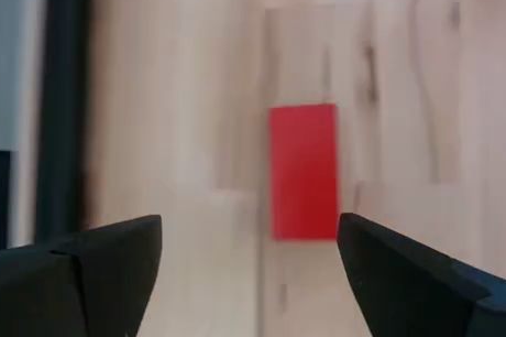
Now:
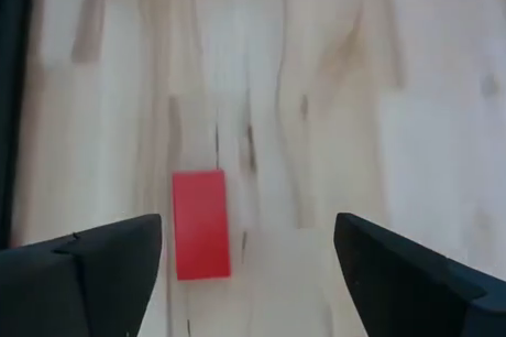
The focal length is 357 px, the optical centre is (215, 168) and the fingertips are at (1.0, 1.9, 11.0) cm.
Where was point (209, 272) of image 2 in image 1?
[311, 232]
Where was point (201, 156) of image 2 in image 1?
[305, 86]
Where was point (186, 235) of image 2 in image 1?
[284, 185]
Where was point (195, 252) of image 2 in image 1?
[294, 206]
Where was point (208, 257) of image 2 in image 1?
[310, 213]
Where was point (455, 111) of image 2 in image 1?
out of view
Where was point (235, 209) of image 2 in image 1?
[348, 155]
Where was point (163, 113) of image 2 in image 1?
[256, 33]
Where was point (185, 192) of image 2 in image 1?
[283, 132]
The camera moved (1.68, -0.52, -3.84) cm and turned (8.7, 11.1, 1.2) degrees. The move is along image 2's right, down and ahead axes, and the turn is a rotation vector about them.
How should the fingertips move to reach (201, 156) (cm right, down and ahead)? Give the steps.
In image 1: (305, 86)
Lens distortion: small
Corrected for the turn = (305, 86) rotated by (-8.7, -11.1, -1.2) degrees = (232, 142)
Parallax in x = 232 - 201 = 31 px
Pixels from centre = 232 - 215 = 17 px
Depth = (focal length * move right - pixels from centre * move ahead) / parallax = (357 * 1.68 - 17 * (-3.84)) / 31 = (599.76 - (-65.28)) / 31 = 665.04 / 31 = 21.5 cm
Right of the camera = (x - centre x) * depth / focal length = (201 - 215) * 21.5 / 357 = -0.8 cm
Down from the camera = (y - centre y) * depth / focal length = (156 - 168) * 21.5 / 357 = -0.7 cm
From the fingertips = (right, down, depth) - fingertips = (-0.8, -0.7, 21.5) - (1.0, 1.9, 11.0) = (-1.8, -2.6, 10.5) cm
Between the fingers? no
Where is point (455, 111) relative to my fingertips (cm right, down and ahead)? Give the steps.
In image 1: out of view, so can't triangulate
Estimated depth: about 21.7 cm
Right of the camera: about 14.8 cm
Down from the camera: about -3.5 cm
From the fingertips = (right, down, depth) - fingertips = (14.8, -3.5, 21.7) - (1.0, 1.9, 11.0) = (13.8, -5.4, 10.7) cm
Between the fingers? no
